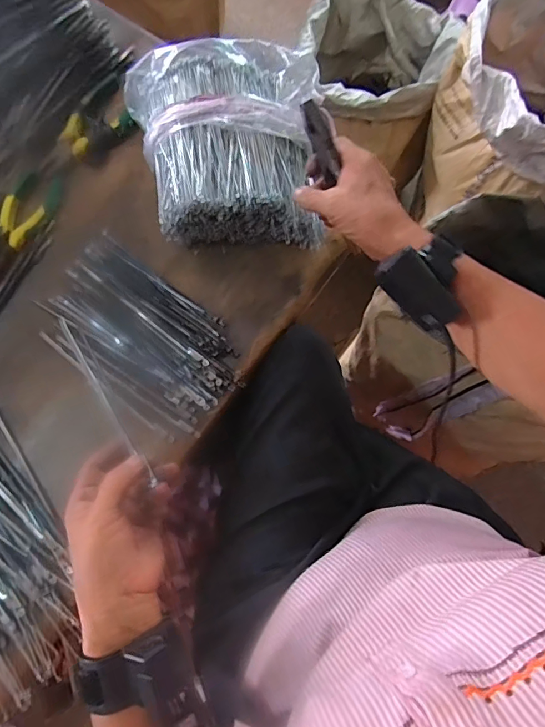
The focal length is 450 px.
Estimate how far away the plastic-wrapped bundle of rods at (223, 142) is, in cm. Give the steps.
Edge pixels: (223, 38), (223, 242)
Real size ≈ 22.3 cm
Size in pixels = 242 - 38 = 204 px
Distance = focal length · real size / size in pixels = 450 · 22.3 / 204 = 49.2 cm
